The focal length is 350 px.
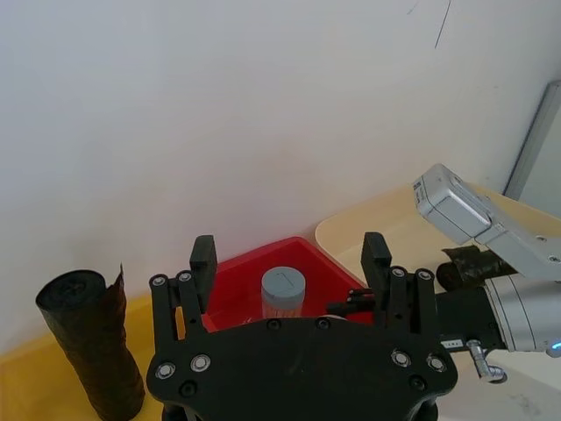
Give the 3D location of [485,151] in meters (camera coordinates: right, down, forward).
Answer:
(0.426, -0.132, 0.715)

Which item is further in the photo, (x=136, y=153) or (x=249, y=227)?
(x=249, y=227)

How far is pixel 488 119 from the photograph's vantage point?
0.664 metres

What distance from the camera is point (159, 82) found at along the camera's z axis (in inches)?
12.38

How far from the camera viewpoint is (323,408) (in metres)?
0.089

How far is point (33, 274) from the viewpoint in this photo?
329 mm

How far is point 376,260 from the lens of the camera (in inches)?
6.00

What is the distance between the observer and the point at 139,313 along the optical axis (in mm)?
382

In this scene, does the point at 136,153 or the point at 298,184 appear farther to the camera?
the point at 298,184

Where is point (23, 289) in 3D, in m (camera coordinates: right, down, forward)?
(-0.248, 0.073, 0.329)

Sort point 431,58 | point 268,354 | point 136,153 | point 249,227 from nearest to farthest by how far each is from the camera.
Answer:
1. point 268,354
2. point 136,153
3. point 249,227
4. point 431,58

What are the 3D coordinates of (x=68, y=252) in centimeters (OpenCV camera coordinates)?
(-20.9, 3.7, 33.7)

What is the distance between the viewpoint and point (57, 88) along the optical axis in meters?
0.274

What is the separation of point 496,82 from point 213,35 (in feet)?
1.808

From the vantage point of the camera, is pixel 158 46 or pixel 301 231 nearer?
pixel 158 46

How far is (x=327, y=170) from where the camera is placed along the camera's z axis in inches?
19.13

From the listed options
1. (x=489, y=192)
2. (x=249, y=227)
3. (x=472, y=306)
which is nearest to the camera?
(x=472, y=306)

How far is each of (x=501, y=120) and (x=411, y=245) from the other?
1.146 feet

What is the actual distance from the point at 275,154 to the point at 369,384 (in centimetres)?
35.3

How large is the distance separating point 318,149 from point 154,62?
0.754ft

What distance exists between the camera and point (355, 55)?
1.384ft

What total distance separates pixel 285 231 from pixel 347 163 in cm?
13.4

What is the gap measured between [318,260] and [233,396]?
14.47 inches
